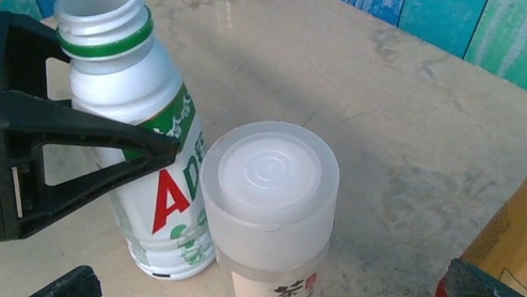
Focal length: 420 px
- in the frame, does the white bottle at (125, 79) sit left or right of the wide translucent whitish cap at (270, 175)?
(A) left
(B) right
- A
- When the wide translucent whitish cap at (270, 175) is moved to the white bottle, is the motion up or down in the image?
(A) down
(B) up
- B
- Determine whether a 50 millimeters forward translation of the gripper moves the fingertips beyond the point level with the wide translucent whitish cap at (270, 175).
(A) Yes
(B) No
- B
